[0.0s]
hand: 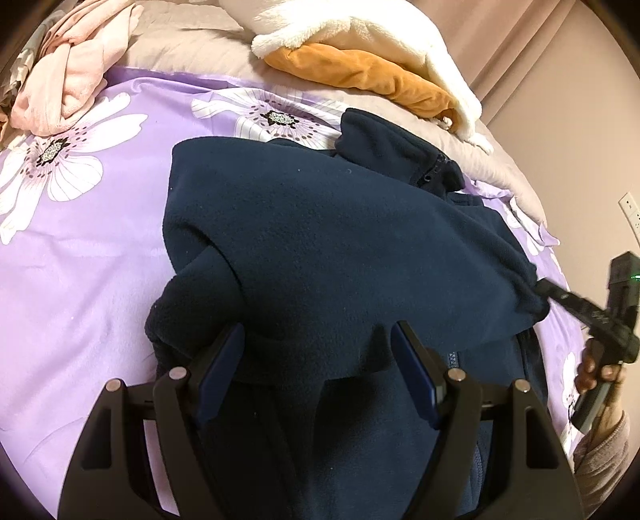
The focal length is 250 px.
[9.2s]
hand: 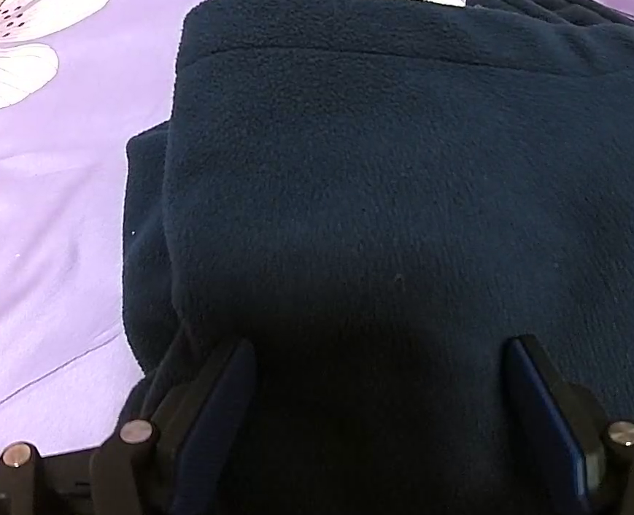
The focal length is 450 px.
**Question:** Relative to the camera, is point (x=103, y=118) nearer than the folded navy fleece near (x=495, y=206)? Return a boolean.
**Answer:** False

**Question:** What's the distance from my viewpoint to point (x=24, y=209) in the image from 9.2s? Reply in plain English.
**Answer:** It's about 181 millimetres away.

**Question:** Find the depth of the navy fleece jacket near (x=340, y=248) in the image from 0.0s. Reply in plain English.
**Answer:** I'd estimate 122 millimetres.

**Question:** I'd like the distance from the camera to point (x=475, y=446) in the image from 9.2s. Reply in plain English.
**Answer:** Roughly 92 millimetres from the viewpoint.

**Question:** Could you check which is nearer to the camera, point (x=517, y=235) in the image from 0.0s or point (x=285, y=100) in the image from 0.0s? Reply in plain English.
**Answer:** Point (x=285, y=100) in the image from 0.0s is nearer the lens.

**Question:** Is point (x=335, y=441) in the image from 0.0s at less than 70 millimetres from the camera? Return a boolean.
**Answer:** False

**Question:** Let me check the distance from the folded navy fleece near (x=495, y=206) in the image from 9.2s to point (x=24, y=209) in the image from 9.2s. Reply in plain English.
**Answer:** Approximately 201 millimetres.

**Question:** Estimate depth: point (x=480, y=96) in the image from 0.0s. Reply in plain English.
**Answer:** Point (x=480, y=96) in the image from 0.0s sits about 915 millimetres away.

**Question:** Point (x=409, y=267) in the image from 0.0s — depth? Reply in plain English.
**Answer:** Roughly 141 millimetres from the viewpoint.

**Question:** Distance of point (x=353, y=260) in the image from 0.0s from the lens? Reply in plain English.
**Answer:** I'd estimate 124 millimetres.

